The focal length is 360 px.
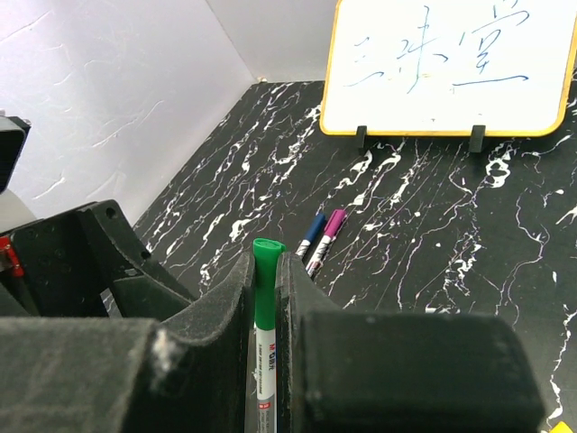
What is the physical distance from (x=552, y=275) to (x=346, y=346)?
355 mm

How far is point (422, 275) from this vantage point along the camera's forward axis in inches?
14.13

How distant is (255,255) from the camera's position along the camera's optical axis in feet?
0.466

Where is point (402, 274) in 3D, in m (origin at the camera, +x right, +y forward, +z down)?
(0.118, 0.370, 0.057)

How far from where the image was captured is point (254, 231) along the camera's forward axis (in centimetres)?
51.2

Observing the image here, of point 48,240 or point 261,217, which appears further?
point 261,217

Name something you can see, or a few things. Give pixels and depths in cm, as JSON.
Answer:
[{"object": "white pen", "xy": [263, 370], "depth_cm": 16.6}, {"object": "green cap", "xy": [265, 280], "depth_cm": 14.3}]

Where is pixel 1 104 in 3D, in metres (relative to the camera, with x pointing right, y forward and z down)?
(-0.433, 0.528, -0.174)

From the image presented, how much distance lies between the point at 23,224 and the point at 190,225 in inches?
16.25

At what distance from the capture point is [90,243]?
201mm

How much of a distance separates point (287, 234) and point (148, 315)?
0.289 metres

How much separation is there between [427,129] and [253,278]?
1.275 feet

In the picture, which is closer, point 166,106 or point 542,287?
point 542,287

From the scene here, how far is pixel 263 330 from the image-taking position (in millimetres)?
156

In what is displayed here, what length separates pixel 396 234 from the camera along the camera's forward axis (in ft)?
1.321

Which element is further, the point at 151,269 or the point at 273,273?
the point at 151,269

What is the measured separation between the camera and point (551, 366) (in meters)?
0.268

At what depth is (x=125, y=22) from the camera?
0.622m
